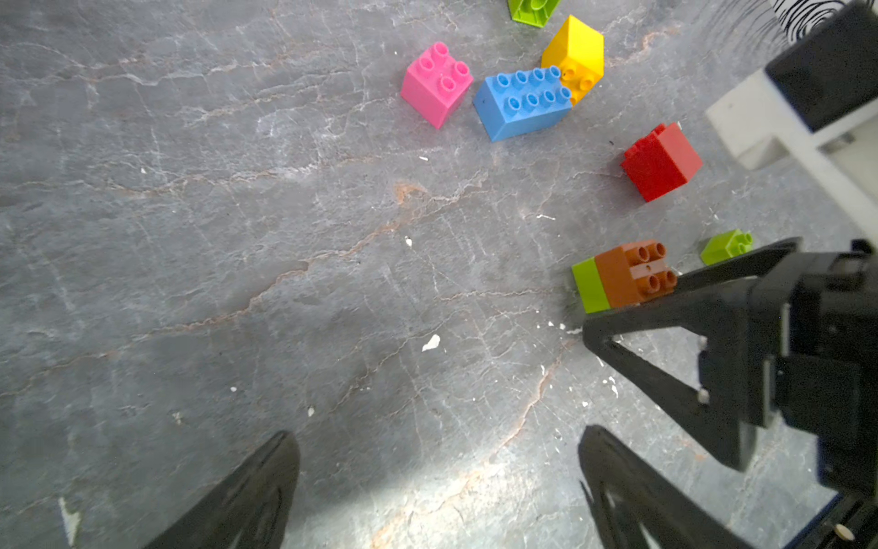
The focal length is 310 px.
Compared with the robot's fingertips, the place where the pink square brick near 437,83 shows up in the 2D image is higher.
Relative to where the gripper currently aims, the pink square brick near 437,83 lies 0 centimeters right and 10 centimeters up.
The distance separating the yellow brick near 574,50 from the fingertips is 25 centimeters.
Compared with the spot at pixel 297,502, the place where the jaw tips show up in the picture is higher.
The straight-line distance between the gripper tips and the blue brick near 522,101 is 20 centimeters.
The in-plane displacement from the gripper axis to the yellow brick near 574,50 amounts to 10 centimeters right and 12 centimeters up.
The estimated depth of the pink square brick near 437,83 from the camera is 18 centimeters.
